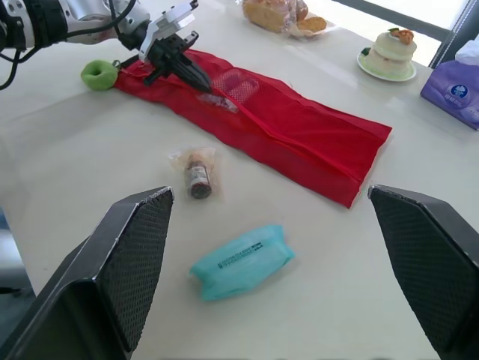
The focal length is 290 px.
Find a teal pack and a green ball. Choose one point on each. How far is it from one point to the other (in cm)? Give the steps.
Teal pack: at (236, 266), depth ~ 27.9 cm
Green ball: at (99, 75), depth ~ 48.7 cm
Difference in the image plane ~ 34.9 cm
Depth difference = 48.7 - 27.9 = 20.8 cm
Distance = sqrt(difference in the image plane**2 + depth difference**2) = sqrt(34.9**2 + 20.8**2) = 40.6 cm
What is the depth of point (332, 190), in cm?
37.2
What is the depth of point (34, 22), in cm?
34.9
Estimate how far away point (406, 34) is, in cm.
53.7
